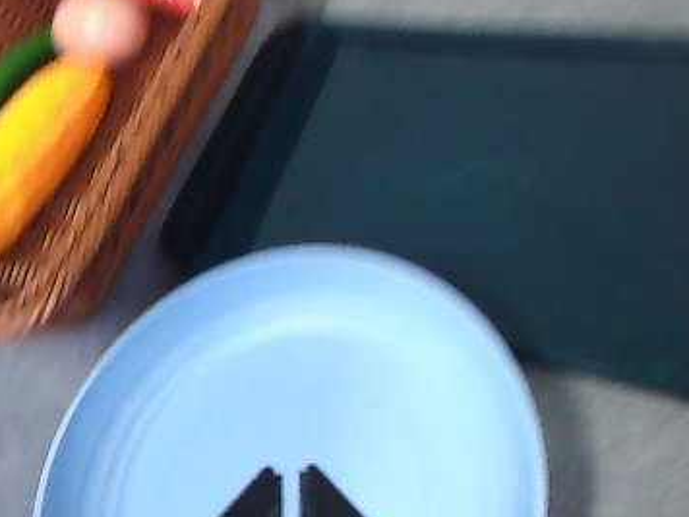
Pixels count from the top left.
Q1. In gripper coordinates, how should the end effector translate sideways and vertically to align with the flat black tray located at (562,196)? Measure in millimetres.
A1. right 113 millimetres / down 25 millimetres

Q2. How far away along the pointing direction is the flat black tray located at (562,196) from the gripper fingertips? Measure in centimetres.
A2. roughly 24.2 centimetres

